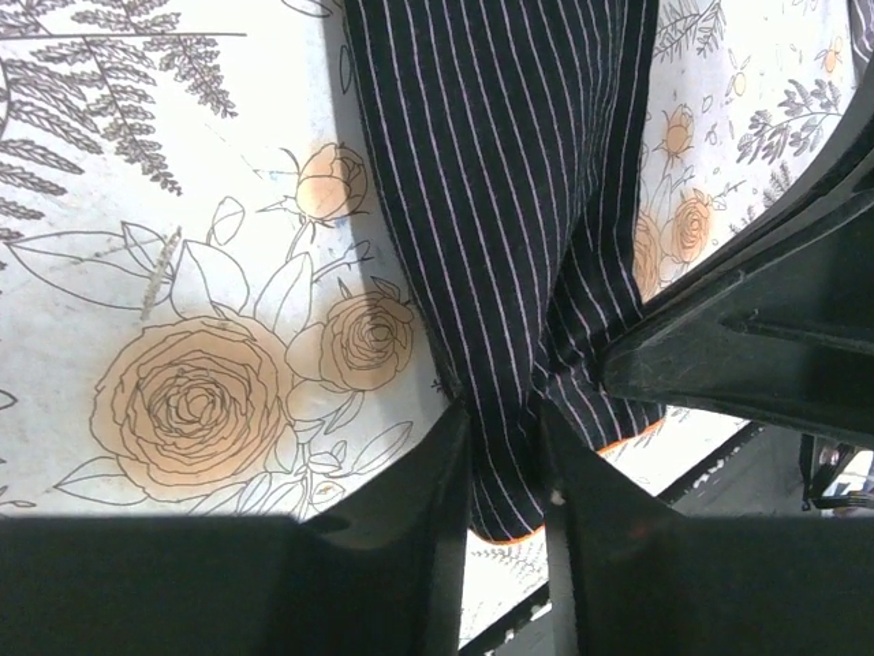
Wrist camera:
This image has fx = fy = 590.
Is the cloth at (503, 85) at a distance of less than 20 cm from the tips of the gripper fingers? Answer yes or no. Yes.
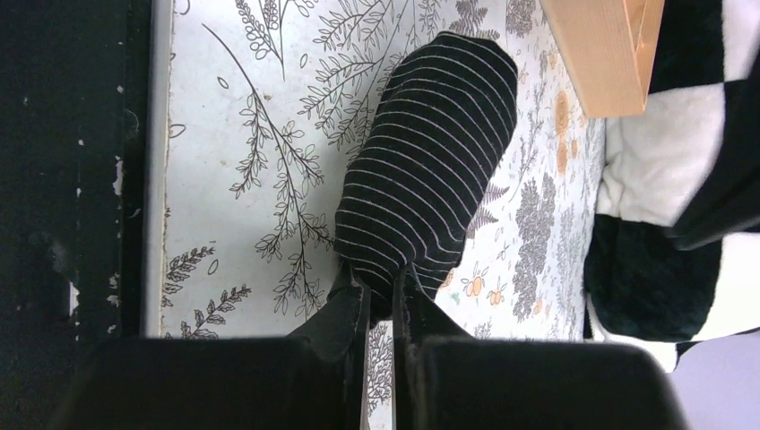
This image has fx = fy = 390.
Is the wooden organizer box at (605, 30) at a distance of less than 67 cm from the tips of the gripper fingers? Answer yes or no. Yes.
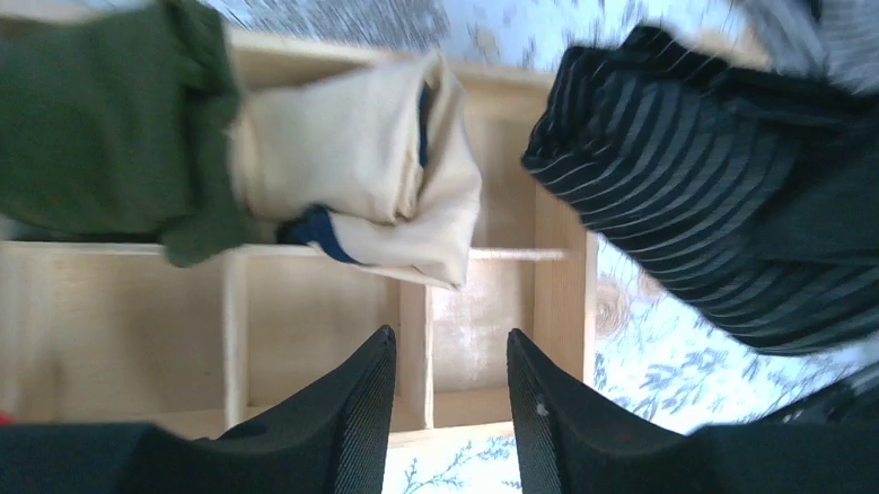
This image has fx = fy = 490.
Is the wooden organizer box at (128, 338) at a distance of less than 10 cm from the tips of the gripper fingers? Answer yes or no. No.
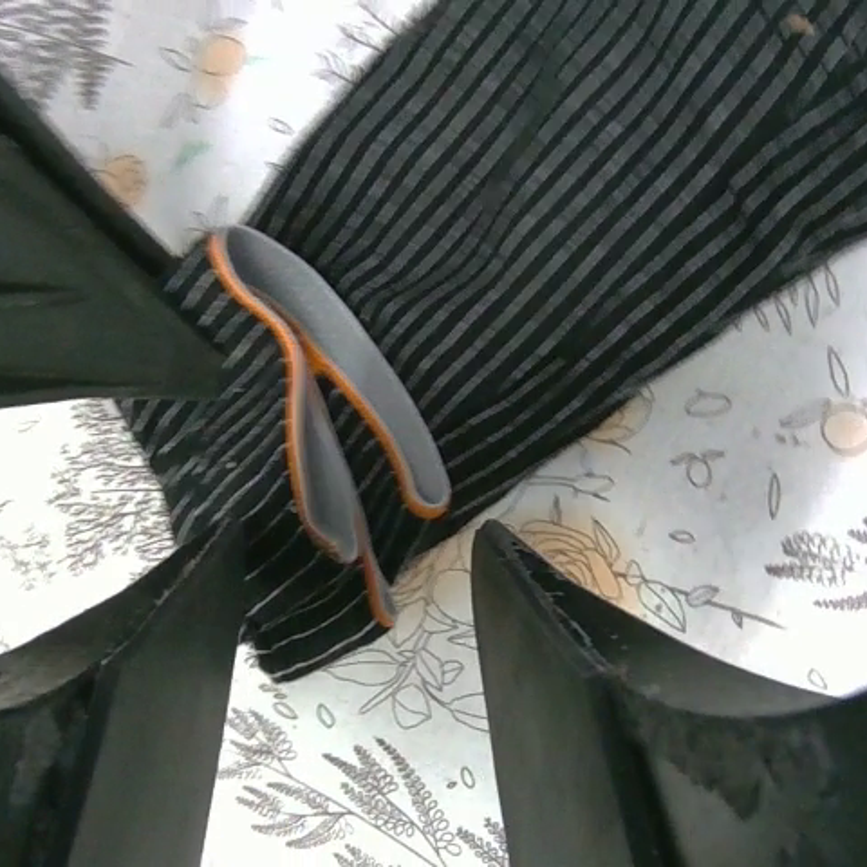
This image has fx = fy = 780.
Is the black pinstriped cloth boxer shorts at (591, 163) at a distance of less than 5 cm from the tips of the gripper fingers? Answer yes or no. No.
